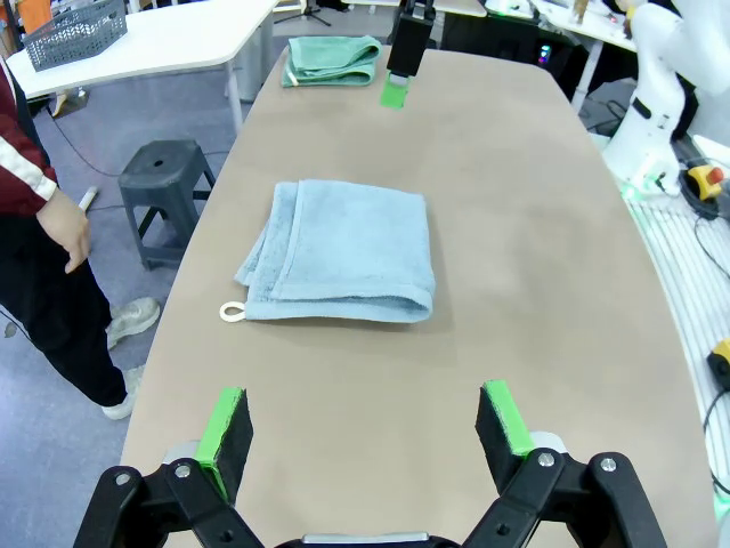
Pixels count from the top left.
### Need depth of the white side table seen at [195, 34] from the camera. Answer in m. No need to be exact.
0.91 m

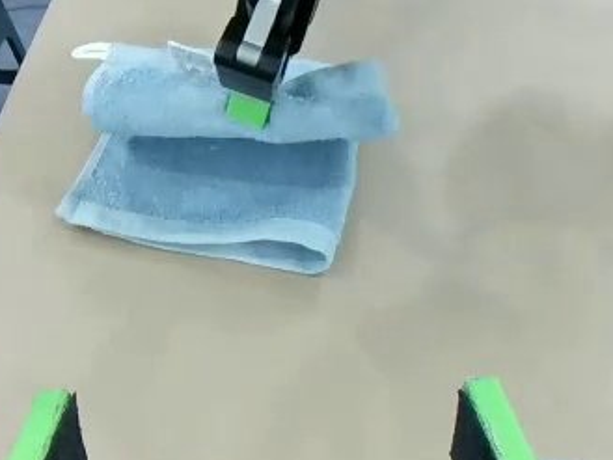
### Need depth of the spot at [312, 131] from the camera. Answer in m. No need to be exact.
0.38 m

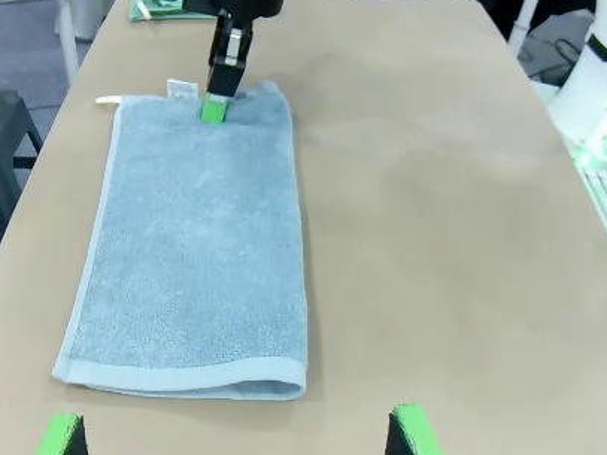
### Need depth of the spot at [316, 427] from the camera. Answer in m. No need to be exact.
0.35 m

